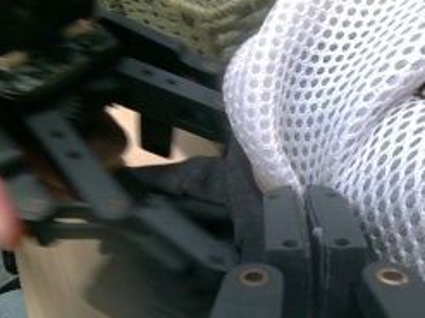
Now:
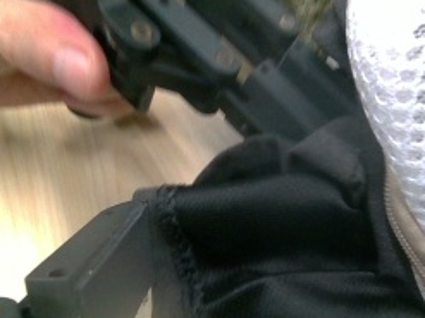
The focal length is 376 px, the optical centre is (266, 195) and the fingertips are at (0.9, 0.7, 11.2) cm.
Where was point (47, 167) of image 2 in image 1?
[70, 275]
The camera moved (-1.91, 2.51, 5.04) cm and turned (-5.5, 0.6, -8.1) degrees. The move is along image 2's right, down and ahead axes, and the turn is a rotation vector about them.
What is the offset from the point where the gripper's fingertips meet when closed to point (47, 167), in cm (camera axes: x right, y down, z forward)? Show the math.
In image 1: (70, 275)
Lens distortion: small
With the camera's turn undone = (70, 275) rotated by (5.5, -0.6, 8.1) degrees = (61, 210)
Shift in y = 210 - 167 = 43 px
Pixels from centre = 210 - 195 = 15 px
Depth = (focal length × move down - pixels from centre × move ahead) / shift = (376 × 2.51 - 15 × 5.04) / 43 = (943.76 - 75.6) / 43 = 868.16 / 43 = 20.2 cm
Right of the camera = (x - centre x) × depth / focal length = (47 - 266) × 20.2 / 376 = -11.8 cm
Down from the camera = (y - centre y) × depth / focal length = (167 - 195) × 20.2 / 376 = -1.5 cm
Offset = (right, down, depth) - fingertips = (-11.8, -1.5, 20.2) - (0.9, 0.7, 11.2) = (-12.7, -2.2, 9.0) cm
Between the fingers? no
